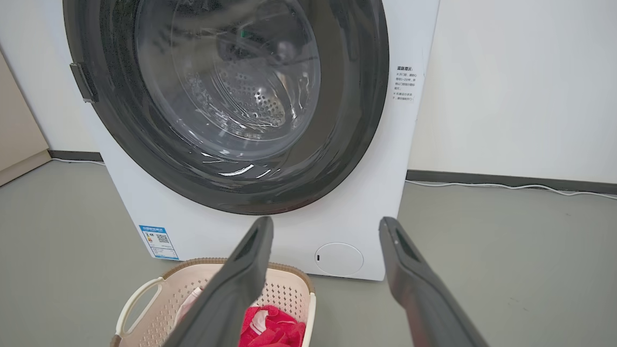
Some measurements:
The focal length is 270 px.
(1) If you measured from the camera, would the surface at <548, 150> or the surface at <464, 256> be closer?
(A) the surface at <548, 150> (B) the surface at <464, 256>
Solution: (B)
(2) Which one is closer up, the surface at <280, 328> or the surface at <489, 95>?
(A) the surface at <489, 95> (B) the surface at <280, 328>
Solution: (B)
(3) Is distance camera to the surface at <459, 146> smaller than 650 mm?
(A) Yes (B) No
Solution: (B)
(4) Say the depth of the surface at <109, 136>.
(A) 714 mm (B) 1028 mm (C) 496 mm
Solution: (C)
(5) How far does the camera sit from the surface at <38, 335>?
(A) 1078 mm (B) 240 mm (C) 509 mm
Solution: (C)
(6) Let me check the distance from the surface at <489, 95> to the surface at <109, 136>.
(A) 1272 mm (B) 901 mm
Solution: (B)
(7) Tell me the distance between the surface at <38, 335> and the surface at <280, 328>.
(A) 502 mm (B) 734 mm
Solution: (A)
